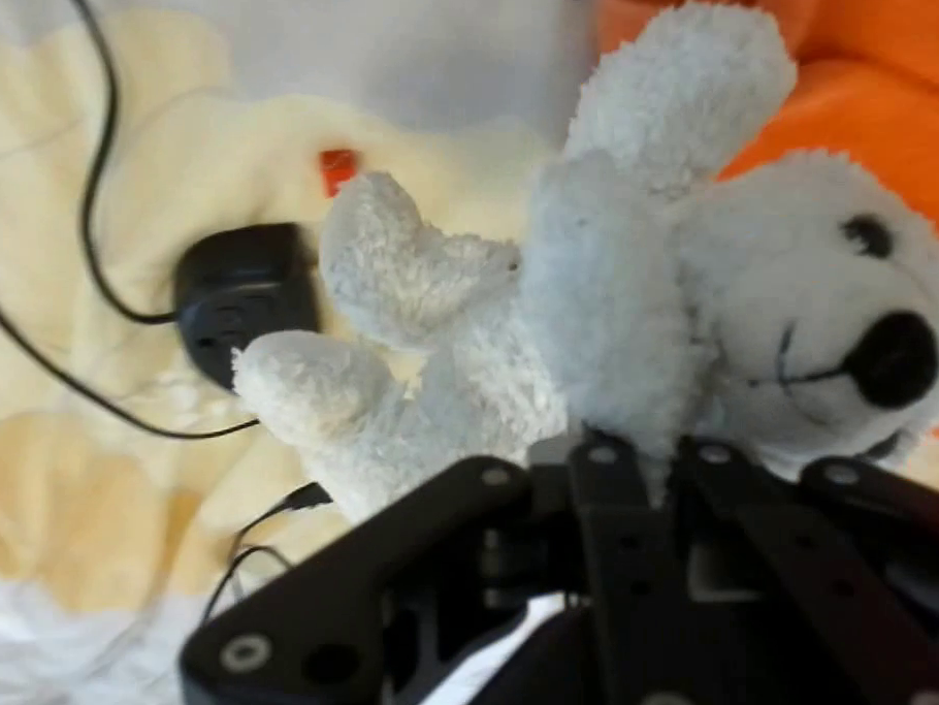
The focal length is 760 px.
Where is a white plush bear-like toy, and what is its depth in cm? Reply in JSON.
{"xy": [738, 309], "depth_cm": 15.5}
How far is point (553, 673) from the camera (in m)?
0.083
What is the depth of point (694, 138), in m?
0.175
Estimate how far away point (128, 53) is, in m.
0.309
